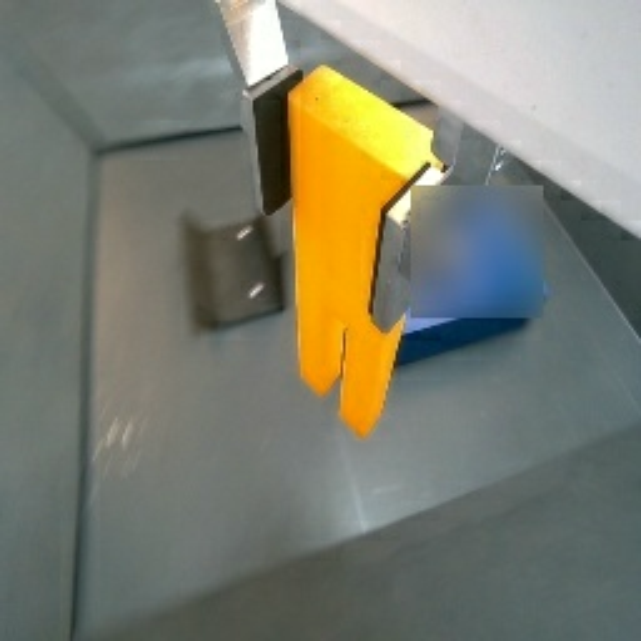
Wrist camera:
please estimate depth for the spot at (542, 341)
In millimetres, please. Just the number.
462
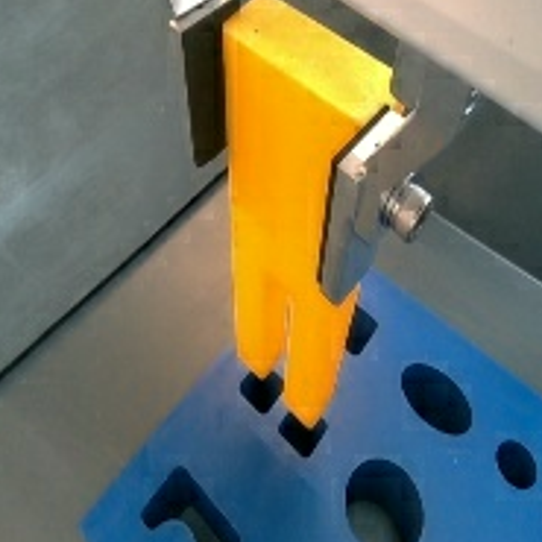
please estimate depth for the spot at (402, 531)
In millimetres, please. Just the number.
283
